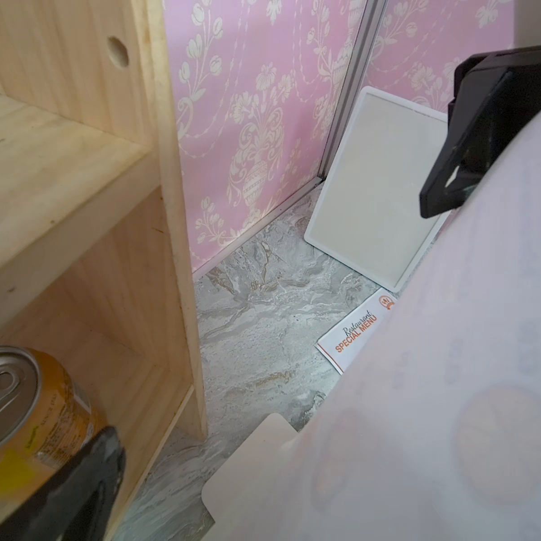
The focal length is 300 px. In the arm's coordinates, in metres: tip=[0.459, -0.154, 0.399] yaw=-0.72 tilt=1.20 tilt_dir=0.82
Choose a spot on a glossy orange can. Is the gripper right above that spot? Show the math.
Glossy orange can: pixel (7, 419)
Where the gripper would land: (231, 527)
Error right in the image ≈ -0.113 m
Error up in the image ≈ 0.018 m
Image right, in the arm's axes = (cos(yaw), sin(yaw)) = (cos(-0.72), sin(-0.72)) = (0.752, -0.659)
Image up, in the arm's axes = (-sin(yaw), cos(yaw)) = (0.659, 0.752)
Move = error right × image right + error up × image up = -0.113 × (0.752, -0.659) + 0.018 × (0.659, 0.752) = (-0.073, 0.088) m
Goal = tip + move = (0.459, -0.154) + (-0.073, 0.088) = (0.386, -0.066) m
Length of the move = √((-0.073)² + 0.088²) = 0.114 m
Lined up (within 0.02 m)? 0.114 ≥ 0.02, so no
